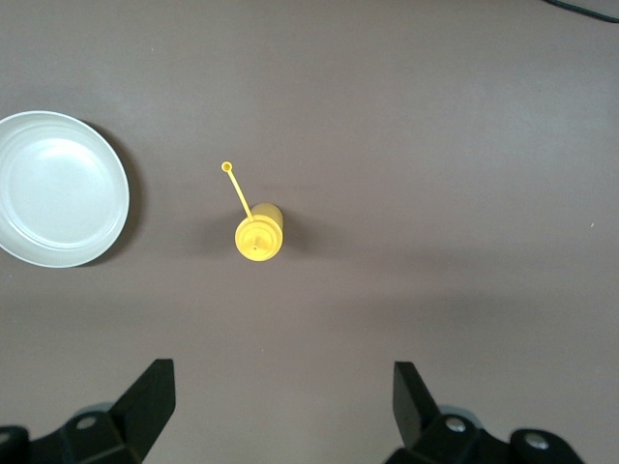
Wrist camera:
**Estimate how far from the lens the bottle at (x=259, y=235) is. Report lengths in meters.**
~0.365 meters

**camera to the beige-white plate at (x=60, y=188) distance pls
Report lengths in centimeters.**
~48.9 centimeters

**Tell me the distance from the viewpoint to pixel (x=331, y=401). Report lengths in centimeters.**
~56.5 centimeters

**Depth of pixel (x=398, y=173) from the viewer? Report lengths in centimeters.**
~51.0 centimeters

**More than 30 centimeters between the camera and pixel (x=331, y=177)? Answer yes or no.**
Yes

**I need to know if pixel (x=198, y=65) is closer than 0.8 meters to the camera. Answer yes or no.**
Yes

